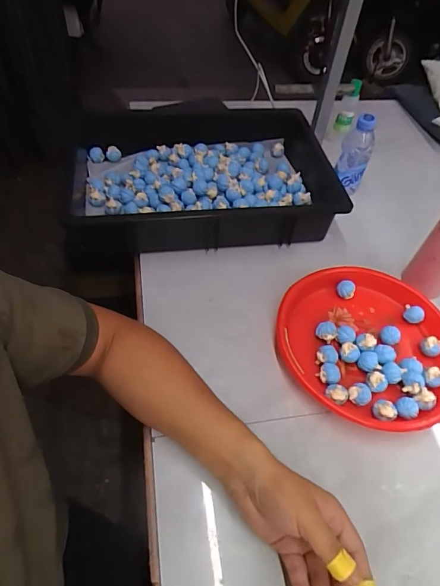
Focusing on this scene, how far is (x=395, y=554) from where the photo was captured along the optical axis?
416 mm

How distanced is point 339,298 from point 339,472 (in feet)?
0.84

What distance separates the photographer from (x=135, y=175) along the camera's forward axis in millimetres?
703

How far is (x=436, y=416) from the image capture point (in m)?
0.48

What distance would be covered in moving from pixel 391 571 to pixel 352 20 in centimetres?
75.7

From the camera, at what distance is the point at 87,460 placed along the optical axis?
109.5 cm

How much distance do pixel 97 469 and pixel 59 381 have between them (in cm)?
27.6

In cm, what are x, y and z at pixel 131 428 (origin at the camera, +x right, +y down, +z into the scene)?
(-26.7, 40.6, 116.6)

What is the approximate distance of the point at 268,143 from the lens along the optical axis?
2.653 feet

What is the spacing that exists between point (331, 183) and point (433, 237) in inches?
8.86

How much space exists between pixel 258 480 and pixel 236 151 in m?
0.61

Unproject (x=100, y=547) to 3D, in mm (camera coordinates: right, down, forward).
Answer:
(-161, 344, 526)

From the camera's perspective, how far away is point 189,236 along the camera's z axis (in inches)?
24.44

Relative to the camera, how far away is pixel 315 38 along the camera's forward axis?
89.83 inches

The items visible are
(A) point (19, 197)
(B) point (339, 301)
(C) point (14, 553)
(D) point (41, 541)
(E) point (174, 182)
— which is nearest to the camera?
(C) point (14, 553)

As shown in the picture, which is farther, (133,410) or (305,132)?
(305,132)

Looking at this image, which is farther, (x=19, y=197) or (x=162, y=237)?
(x=19, y=197)

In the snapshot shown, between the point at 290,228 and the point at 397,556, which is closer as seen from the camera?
the point at 397,556

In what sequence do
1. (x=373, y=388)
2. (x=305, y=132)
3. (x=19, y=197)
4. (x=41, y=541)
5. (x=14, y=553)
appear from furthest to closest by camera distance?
1. (x=19, y=197)
2. (x=305, y=132)
3. (x=373, y=388)
4. (x=41, y=541)
5. (x=14, y=553)

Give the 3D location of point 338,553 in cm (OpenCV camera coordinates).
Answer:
(10.3, 22.5, 33.6)

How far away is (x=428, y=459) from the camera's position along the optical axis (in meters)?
0.47

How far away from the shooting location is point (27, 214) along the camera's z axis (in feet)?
5.22

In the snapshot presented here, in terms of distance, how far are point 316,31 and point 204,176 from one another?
208.7 cm
